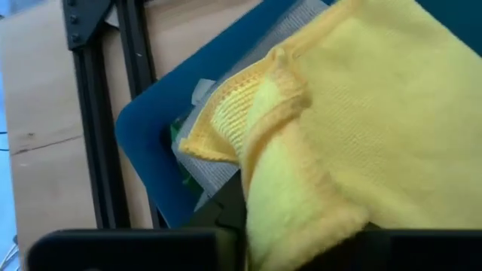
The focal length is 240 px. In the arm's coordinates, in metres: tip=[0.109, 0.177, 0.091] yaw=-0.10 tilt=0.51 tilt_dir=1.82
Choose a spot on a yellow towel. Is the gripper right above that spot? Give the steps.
Yellow towel: pixel (343, 121)
Where the gripper would land: (277, 174)
Error right in the picture ≈ 0.038 m
Error up in the picture ≈ 0.029 m
Picture right, in the arm's axes = (cos(yaw), sin(yaw)) = (cos(-0.10), sin(-0.10)) = (0.995, -0.100)
Picture up, in the arm's axes = (-sin(yaw), cos(yaw)) = (0.100, 0.995)
Move = error right * picture right + error up * picture up = 0.038 * (0.995, -0.100) + 0.029 * (0.100, 0.995) = (0.041, 0.025) m
New position = tip + move = (0.109, 0.177) + (0.041, 0.025) = (0.150, 0.202) m
Distance to move = sqrt(0.041^2 + 0.025^2) = 0.048 m
Lined up (within 0.02 m)? 0.048 >= 0.02, so no
